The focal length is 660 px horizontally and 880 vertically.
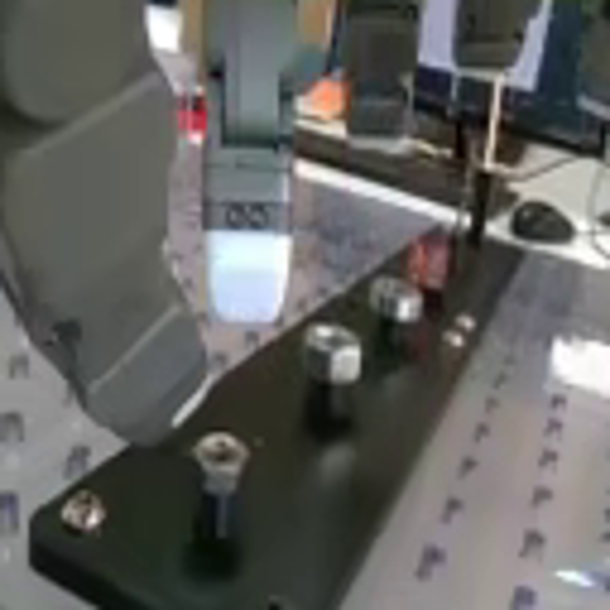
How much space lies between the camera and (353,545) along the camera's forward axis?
0.166 metres

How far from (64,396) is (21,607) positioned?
81 millimetres

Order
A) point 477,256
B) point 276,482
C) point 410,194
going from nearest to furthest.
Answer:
point 276,482
point 477,256
point 410,194

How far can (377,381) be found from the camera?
24.6 centimetres

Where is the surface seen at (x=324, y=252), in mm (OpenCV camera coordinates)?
(12, -25, 408)

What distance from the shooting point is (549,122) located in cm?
109.4

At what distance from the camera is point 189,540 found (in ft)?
0.523

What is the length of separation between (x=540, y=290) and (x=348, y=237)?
0.425 ft

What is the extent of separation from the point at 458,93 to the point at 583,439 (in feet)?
3.261

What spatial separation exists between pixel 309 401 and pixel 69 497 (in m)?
0.086

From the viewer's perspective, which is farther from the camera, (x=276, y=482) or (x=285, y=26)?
(x=276, y=482)

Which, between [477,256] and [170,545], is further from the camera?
[477,256]

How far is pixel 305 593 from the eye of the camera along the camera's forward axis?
0.491 feet

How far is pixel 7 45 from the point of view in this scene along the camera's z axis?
0.205 feet

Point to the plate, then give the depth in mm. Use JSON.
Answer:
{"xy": [271, 607], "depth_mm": 145}

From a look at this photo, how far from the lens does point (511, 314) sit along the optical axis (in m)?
0.362

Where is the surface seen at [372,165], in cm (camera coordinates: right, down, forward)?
(11.1, -17.1, 107.0)

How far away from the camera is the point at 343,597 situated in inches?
6.16
